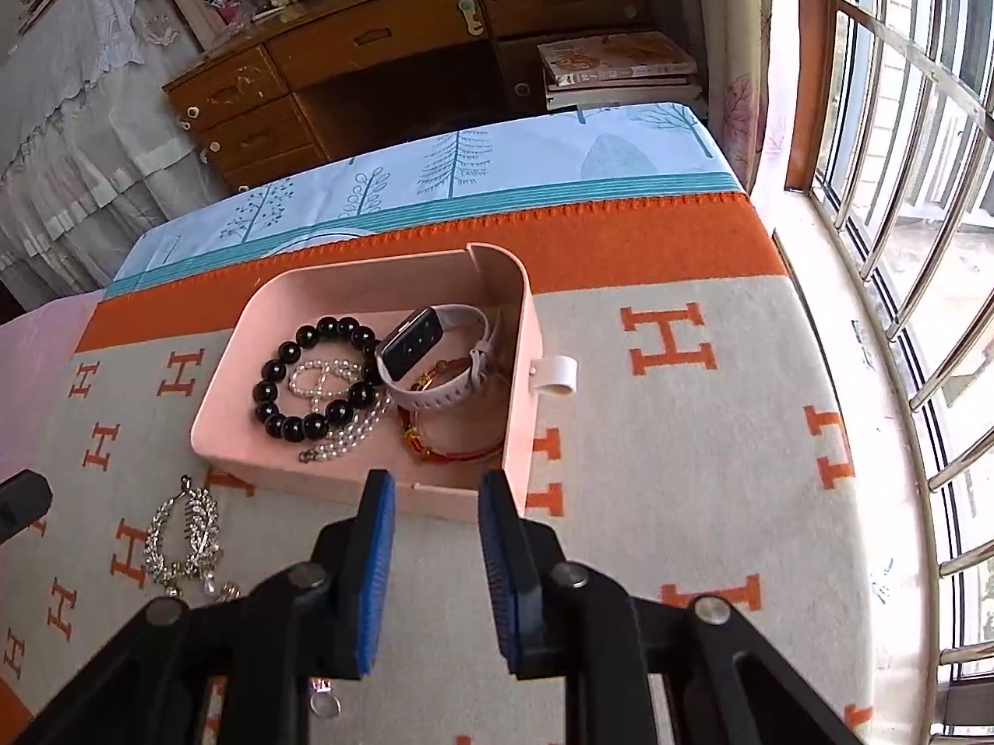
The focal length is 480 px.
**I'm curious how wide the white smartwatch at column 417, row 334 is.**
About 6.1cm.

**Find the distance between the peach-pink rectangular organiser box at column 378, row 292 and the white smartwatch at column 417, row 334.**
About 4.7cm.

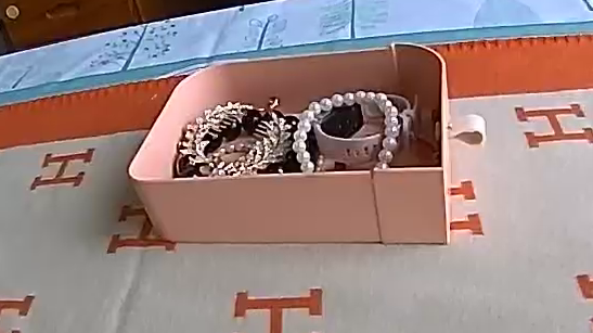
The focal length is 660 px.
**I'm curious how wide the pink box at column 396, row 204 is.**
About 18.3cm.

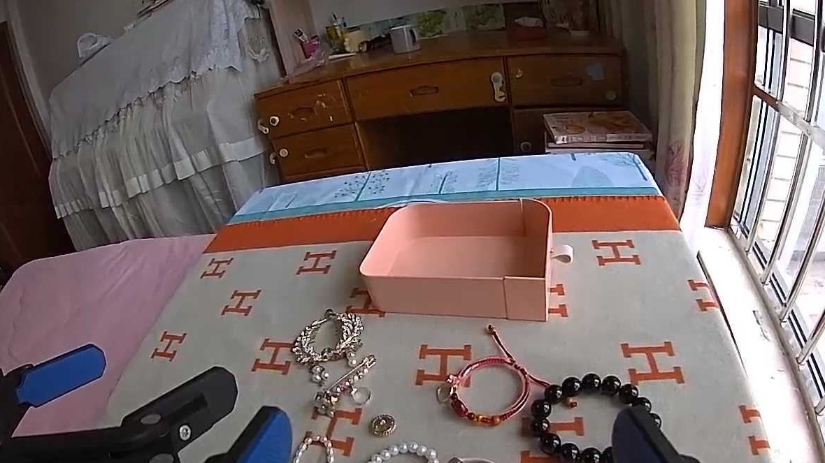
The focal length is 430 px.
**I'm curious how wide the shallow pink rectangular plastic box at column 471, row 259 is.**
About 18.6cm.

